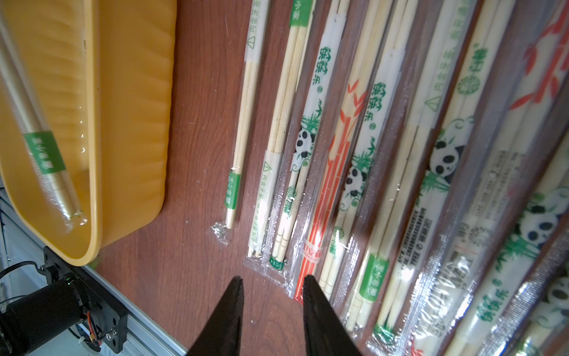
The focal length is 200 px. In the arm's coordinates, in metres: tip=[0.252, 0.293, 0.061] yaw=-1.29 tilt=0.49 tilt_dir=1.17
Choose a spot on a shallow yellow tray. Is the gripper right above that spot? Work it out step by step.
Shallow yellow tray: pixel (132, 92)
Where the gripper would land: (305, 245)
Gap right in the picture ~ -0.112 m
Gap up in the picture ~ 0.095 m
Picture right, in the arm's axes = (cos(yaw), sin(yaw)) = (cos(-1.29), sin(-1.29)) = (0.277, -0.961)
Picture up, in the arm's axes = (-sin(yaw), cos(yaw)) = (0.961, 0.277)
Move = gap right * picture right + gap up * picture up = -0.112 * (0.277, -0.961) + 0.095 * (0.961, 0.277) = (0.060, 0.134) m
Target = tip + move = (0.252, 0.293) + (0.060, 0.134) = (0.312, 0.427) m
Length of the move = sqrt(0.060**2 + 0.134**2) = 0.147 m
Lined up (within 0.02 m)? 0.147 >= 0.02, so no
